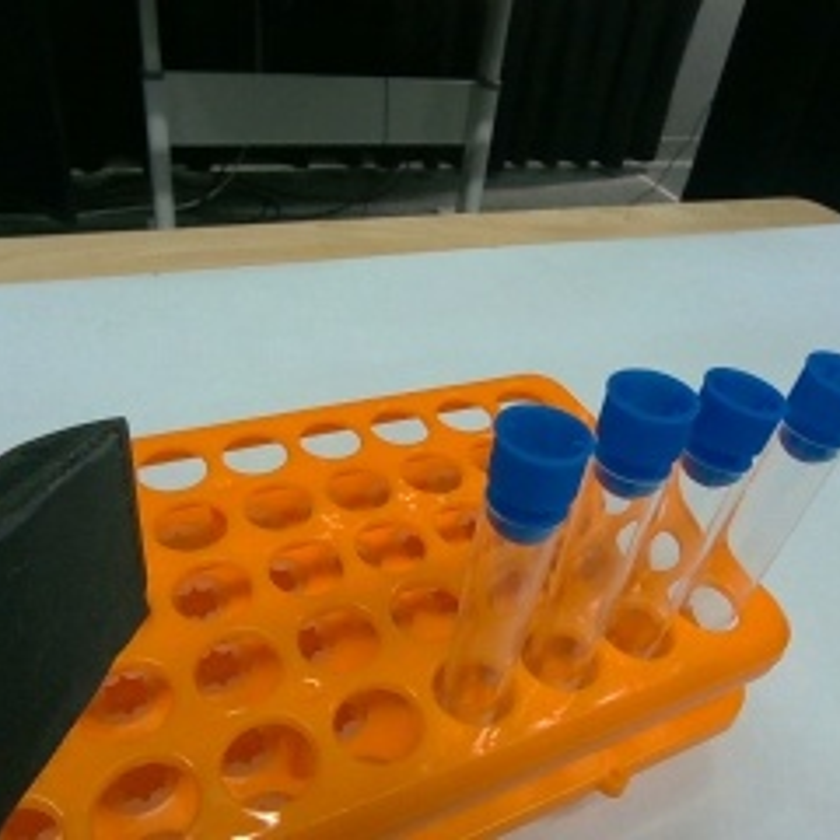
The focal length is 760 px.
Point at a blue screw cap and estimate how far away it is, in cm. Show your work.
Position in the image: (743, 411)
Edge pixels: (715, 483), (751, 377)
Apparent span = sqrt((751 - 715)^2 + (483 - 377)^2) = 112 px
True span ≈ 2.2 cm
Distance from the camera = focal length * true span / apparent span = 760 * 2.2 / 112 = 14.9 cm
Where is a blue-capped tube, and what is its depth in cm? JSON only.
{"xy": [649, 411], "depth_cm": 13.4}
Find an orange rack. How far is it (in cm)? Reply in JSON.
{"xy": [264, 729], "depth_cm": 15.1}
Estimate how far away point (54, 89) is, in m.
1.41
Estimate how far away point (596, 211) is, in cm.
60.9
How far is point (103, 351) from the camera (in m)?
0.33
